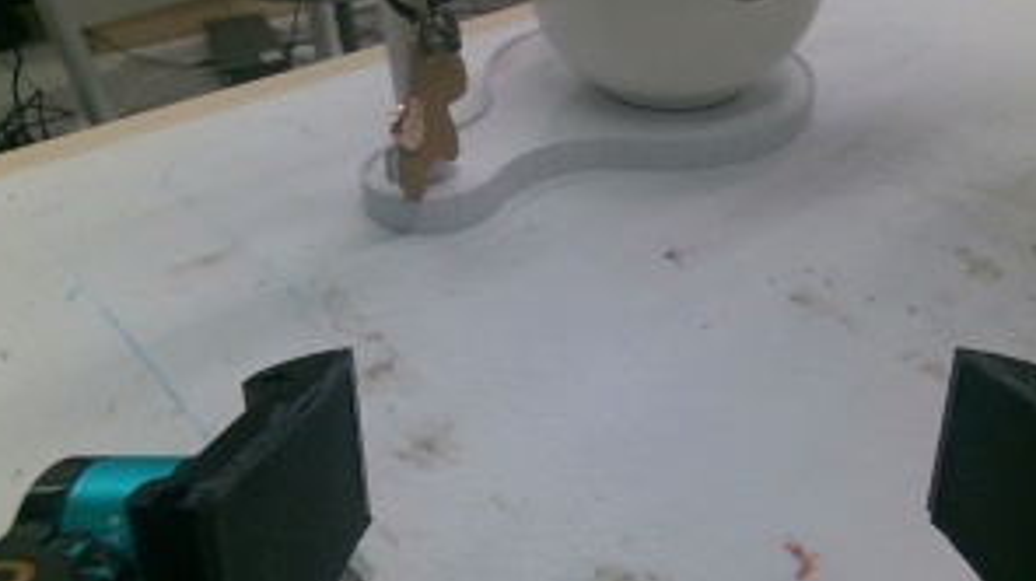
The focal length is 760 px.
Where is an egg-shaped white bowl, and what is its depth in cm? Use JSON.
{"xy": [670, 29], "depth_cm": 30.9}
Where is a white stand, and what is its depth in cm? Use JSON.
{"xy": [540, 127], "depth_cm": 34.3}
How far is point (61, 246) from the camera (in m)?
0.295
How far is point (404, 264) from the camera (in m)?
0.287
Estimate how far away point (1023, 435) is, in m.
0.087
